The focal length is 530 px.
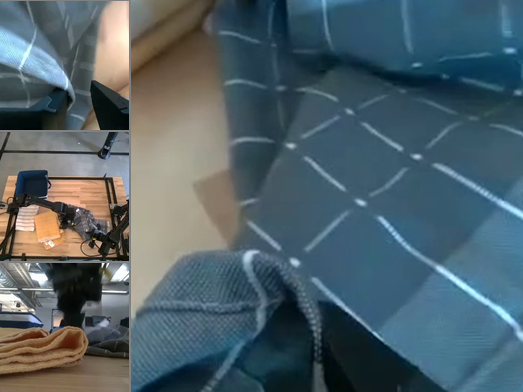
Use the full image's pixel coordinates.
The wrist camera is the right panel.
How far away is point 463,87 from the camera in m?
0.226

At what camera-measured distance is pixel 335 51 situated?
0.238 metres

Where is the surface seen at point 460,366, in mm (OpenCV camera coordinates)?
(35, 46, 144)

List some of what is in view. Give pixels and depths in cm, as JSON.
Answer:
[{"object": "towel", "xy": [234, 289], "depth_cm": 10.3}]

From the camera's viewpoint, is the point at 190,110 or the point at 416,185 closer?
the point at 416,185

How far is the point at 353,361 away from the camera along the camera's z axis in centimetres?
7.4

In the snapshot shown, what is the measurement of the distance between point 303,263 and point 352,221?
0.90 inches

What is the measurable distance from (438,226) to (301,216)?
1.75 inches

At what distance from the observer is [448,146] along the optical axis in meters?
0.198

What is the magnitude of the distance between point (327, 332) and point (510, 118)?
151mm

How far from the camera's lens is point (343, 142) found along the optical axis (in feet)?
0.662

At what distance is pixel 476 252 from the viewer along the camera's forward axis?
166 mm

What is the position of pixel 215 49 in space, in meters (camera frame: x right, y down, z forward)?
(-0.058, -0.075, 0.271)

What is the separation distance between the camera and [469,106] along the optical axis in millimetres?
216

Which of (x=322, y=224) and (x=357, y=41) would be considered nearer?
(x=322, y=224)

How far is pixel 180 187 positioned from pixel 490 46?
0.136m

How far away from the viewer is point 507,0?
8.37 inches

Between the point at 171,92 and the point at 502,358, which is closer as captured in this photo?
the point at 502,358
